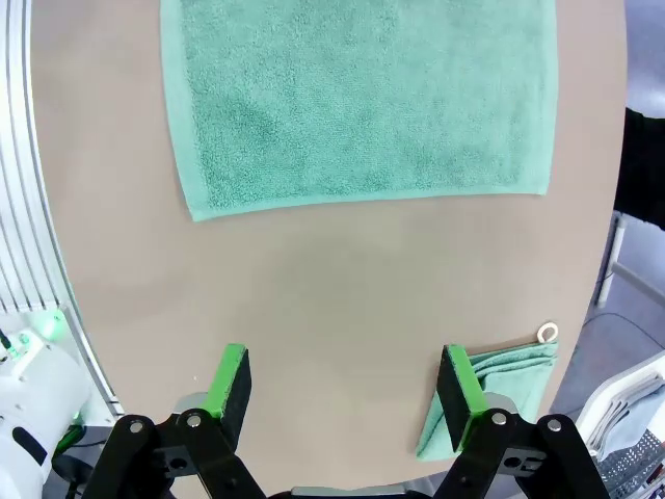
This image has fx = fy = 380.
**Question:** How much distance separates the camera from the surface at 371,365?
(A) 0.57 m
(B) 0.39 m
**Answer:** (B) 0.39 m

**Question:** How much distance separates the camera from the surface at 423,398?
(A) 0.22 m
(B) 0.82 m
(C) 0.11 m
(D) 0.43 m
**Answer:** (D) 0.43 m

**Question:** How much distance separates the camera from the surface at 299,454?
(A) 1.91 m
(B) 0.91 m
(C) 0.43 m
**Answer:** (C) 0.43 m

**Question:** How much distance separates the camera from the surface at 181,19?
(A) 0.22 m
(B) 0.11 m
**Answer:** (A) 0.22 m

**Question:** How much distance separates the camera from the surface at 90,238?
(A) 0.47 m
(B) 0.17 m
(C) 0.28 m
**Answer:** (C) 0.28 m

